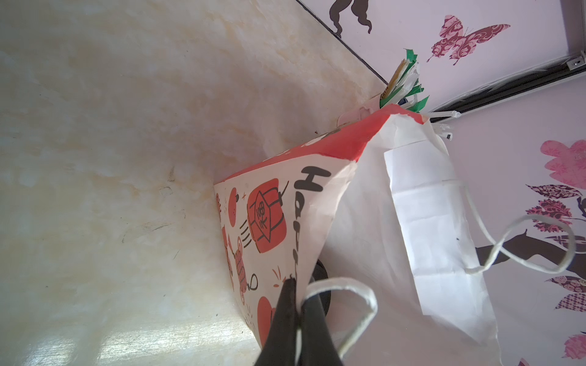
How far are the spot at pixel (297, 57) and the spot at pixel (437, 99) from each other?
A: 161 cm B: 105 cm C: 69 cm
C: 69 cm

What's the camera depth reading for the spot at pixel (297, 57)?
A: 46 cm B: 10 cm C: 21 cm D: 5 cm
A: 46 cm

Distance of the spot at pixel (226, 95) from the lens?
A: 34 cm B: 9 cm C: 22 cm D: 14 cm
A: 34 cm

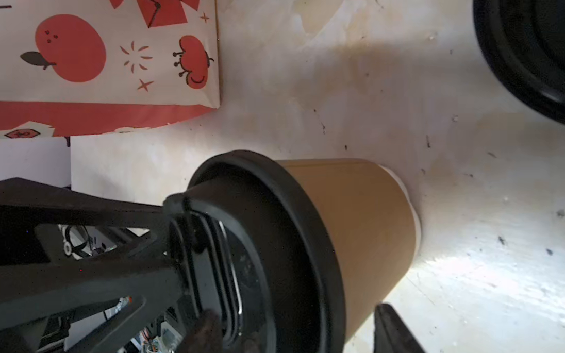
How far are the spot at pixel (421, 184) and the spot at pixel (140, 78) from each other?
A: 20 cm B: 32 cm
A: 20 cm

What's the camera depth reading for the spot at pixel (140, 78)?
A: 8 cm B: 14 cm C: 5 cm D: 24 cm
D: 24 cm

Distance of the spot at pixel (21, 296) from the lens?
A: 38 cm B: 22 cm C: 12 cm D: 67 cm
C: 12 cm

